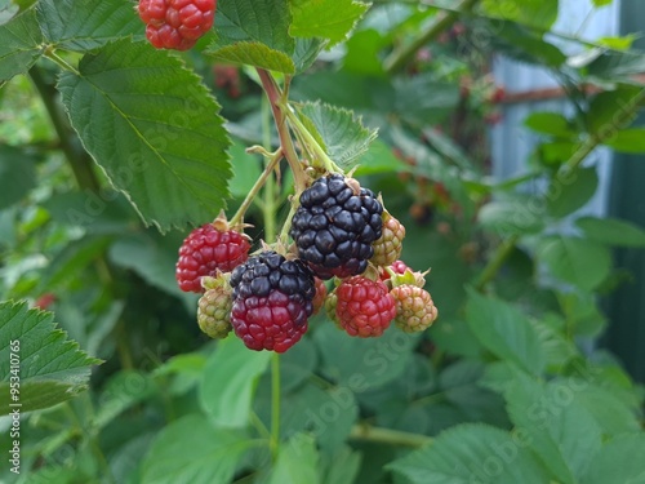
Tell me the width of the red berry near x=271, y=301 in the real world. (in mm) Number only.
20
From this photo, how wide is the ripe black blackberry near x=337, y=226? (in mm) Number only.
22
Measure longest side of the berry cluster near x=303, y=269. (in mm) Number only.
61
